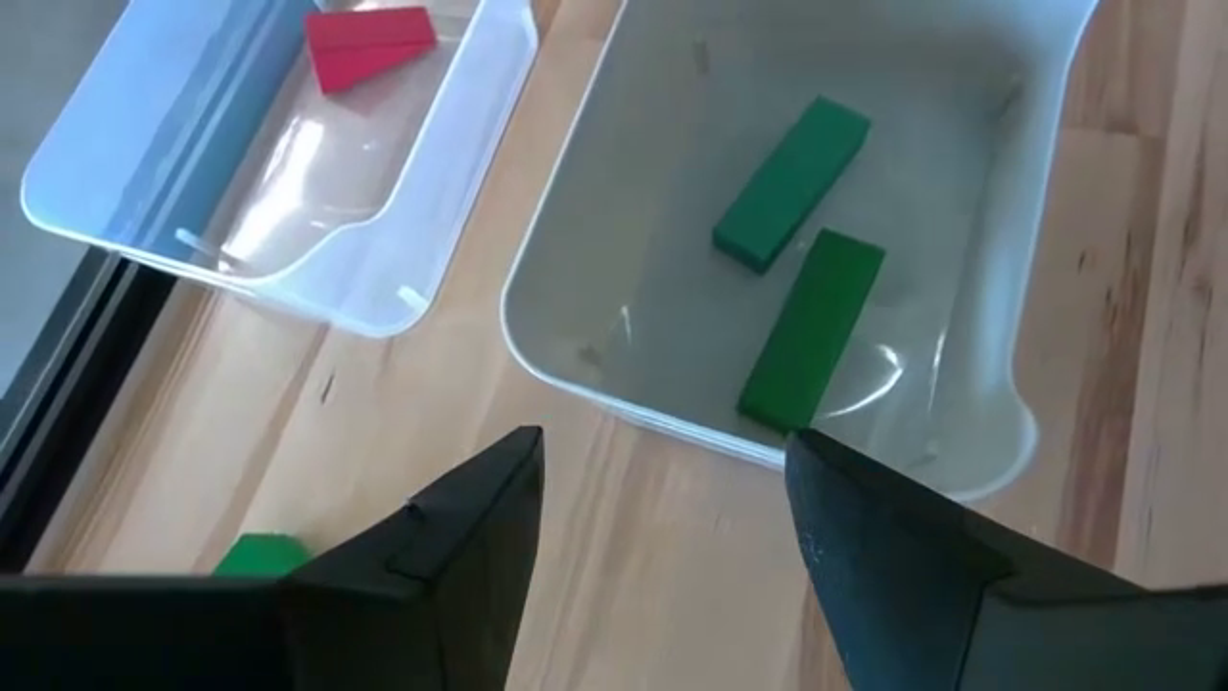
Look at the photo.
4 cm: is the green block at (808, 162) wider than that? Answer yes or no. No.
closer to camera: the green block at (808, 162) or the red block at (359, 41)? green block
What's the span of the green block at (808, 162) along its longest direction (cm)? 7.5
